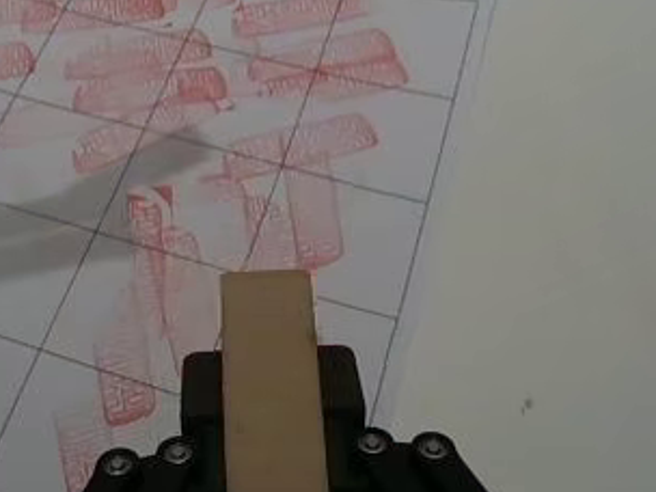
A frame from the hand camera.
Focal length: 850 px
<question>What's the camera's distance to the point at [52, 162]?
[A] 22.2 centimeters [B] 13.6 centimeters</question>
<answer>A</answer>
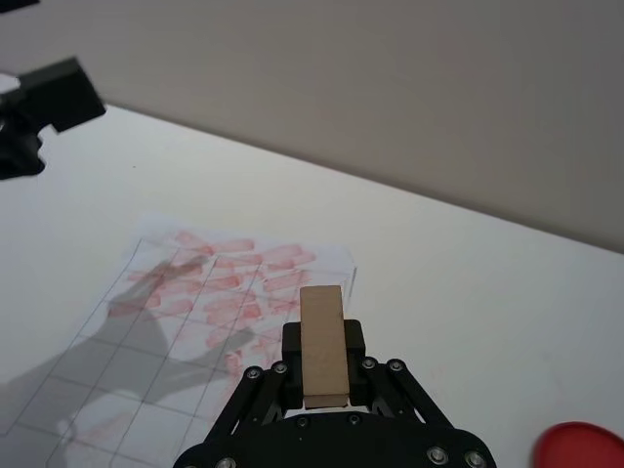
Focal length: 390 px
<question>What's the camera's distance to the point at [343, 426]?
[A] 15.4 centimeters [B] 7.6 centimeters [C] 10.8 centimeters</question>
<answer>C</answer>
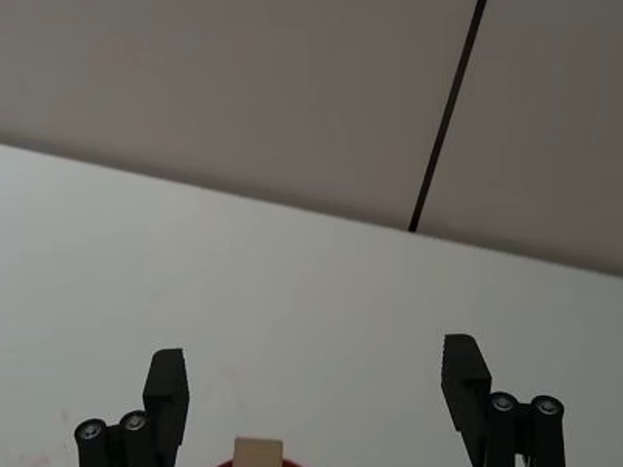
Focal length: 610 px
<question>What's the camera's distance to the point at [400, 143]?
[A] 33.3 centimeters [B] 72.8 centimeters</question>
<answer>A</answer>
